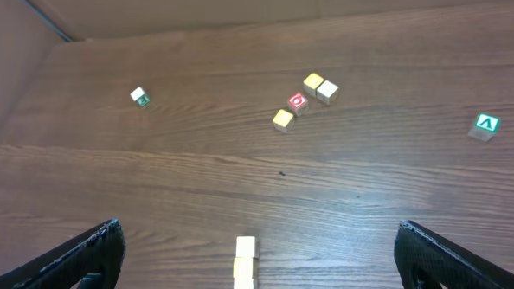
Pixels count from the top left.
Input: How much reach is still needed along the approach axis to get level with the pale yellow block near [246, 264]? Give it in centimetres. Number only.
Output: 23.4
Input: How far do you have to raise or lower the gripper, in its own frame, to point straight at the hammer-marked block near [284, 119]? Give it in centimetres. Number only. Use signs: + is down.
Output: +13.0
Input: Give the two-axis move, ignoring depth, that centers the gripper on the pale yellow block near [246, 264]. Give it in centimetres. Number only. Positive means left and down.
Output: (+2.0, +29.1)
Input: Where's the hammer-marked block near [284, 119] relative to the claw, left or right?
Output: right
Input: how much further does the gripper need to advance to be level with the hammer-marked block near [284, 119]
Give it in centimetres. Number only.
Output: 42.6
